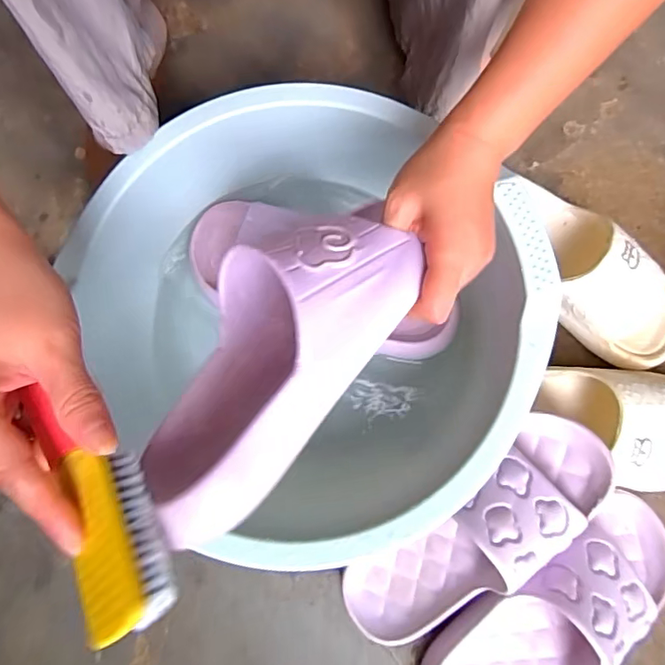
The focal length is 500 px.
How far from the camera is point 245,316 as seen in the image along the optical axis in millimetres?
334

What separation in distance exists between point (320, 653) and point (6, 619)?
0.288 m

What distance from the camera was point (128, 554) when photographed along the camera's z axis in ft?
0.764

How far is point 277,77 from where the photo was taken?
548 millimetres

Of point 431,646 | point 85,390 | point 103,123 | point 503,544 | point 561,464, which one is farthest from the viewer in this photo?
point 431,646

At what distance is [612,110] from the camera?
20.92 inches

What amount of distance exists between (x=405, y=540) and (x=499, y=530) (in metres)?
0.083

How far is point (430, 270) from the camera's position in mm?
293

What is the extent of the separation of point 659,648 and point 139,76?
64.9 cm

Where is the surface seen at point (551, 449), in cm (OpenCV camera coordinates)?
(18.0, 9.1, 43.8)

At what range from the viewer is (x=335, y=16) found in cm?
55.1

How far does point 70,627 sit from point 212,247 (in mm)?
365

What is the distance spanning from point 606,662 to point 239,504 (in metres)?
0.330

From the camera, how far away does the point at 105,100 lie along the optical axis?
32.2 cm

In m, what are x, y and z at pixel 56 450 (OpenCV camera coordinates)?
(-0.136, 0.055, 0.255)

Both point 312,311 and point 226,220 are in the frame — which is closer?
point 312,311

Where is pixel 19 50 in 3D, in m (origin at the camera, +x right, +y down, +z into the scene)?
(-0.372, -0.338, 0.549)

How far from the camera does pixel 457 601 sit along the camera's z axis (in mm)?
453

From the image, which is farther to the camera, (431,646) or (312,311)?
(431,646)

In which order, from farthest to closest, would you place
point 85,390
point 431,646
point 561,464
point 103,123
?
point 431,646 > point 561,464 > point 103,123 > point 85,390

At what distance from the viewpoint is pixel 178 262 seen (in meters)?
0.489

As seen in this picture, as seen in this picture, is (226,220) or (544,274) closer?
(544,274)

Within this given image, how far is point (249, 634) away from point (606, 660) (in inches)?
11.40
